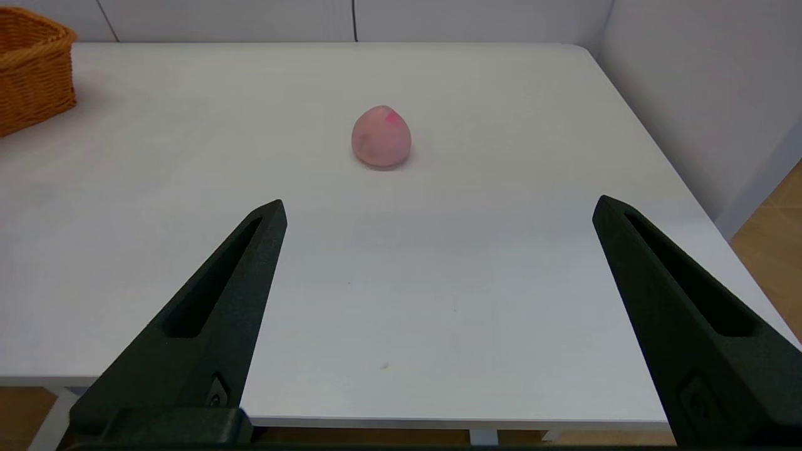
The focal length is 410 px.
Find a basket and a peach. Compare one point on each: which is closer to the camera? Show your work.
Basket: at (32, 69), depth: about 44.9 cm
Peach: at (381, 136), depth: about 39.2 cm
Depths: 39.2 < 44.9
Answer: peach
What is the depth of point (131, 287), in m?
0.30
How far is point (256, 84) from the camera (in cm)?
54.7
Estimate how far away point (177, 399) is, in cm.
6.3
